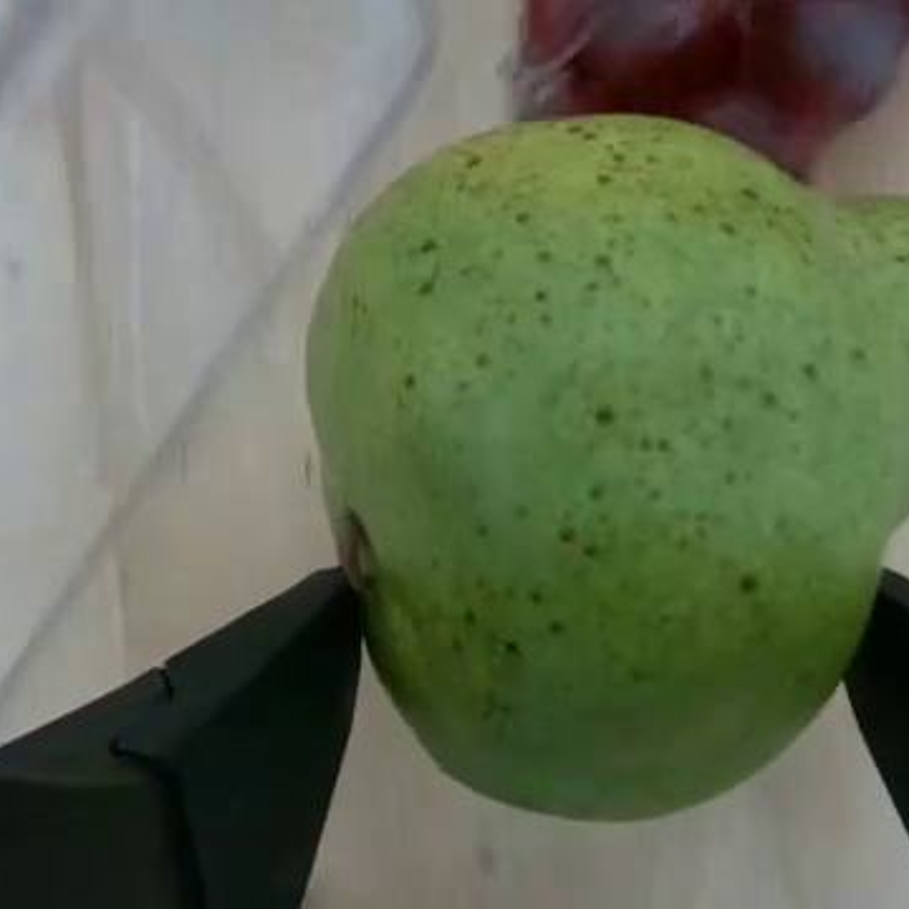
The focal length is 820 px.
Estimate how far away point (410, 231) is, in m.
0.08
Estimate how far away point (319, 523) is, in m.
0.15
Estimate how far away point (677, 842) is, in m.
0.14
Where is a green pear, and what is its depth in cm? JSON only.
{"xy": [652, 455], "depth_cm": 7.1}
